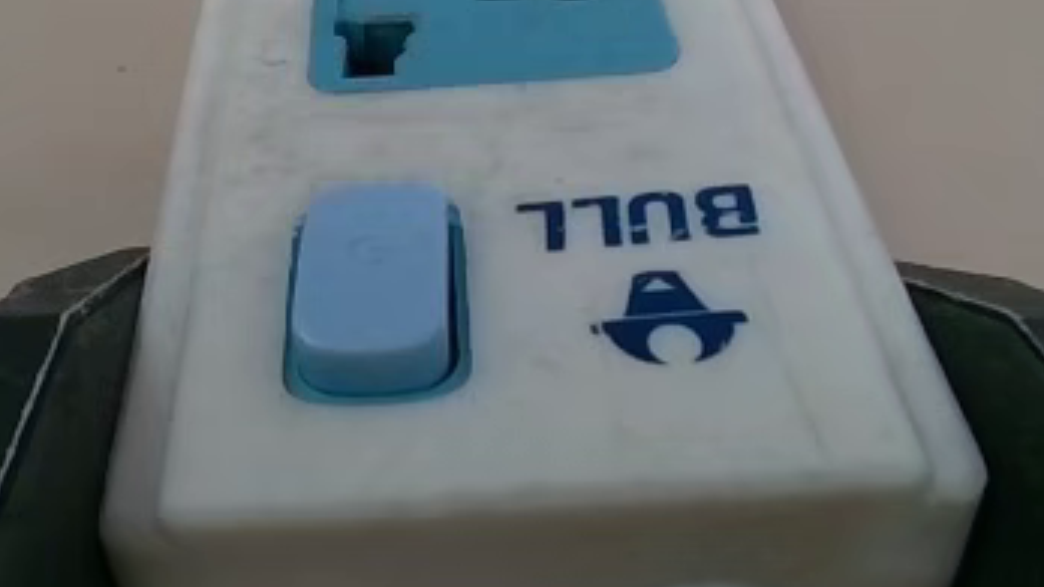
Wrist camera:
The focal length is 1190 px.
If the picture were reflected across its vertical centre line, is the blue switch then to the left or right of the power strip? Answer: right
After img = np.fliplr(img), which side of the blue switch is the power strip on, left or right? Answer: left
